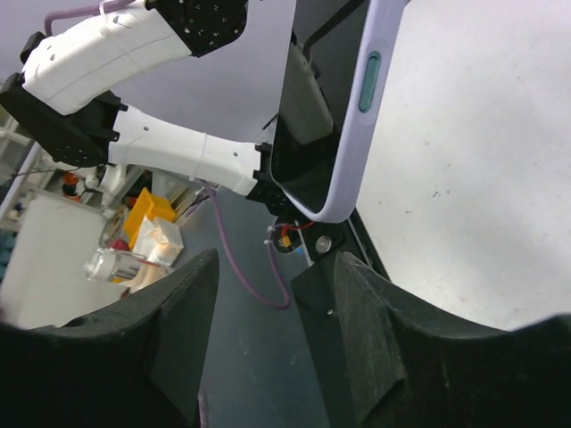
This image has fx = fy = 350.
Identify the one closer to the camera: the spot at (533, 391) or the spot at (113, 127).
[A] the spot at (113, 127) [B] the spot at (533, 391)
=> [B]
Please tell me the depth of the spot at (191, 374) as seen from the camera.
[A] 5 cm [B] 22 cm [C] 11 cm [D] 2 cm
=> [C]
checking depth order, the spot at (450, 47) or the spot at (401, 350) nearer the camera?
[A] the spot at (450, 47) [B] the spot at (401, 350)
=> [B]
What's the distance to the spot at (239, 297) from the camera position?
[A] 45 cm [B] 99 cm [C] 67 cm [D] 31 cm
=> [C]
